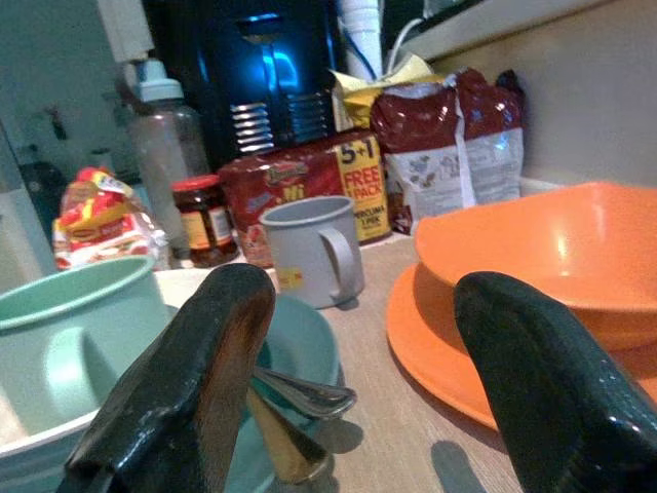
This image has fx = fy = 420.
Which would the camera see as farther away: the point at (486, 447) or the point at (508, 20)?
Answer:
the point at (508, 20)
Find the distance between the point at (232, 139) and the camera.
Answer:
~58.9 centimeters
In this image, is the point at (365, 172) over 20 centimeters away from the camera? Reply YES or NO.
Answer:
YES
What is the distance between the camera and the point at (256, 475)?
Answer:
~16.1 centimeters
What distance separates the point at (333, 192) from the camera?
Answer:
~44.7 centimeters
What depth would a depth sensor at the camera report for the point at (387, 44)?
Answer:
~65.2 centimeters
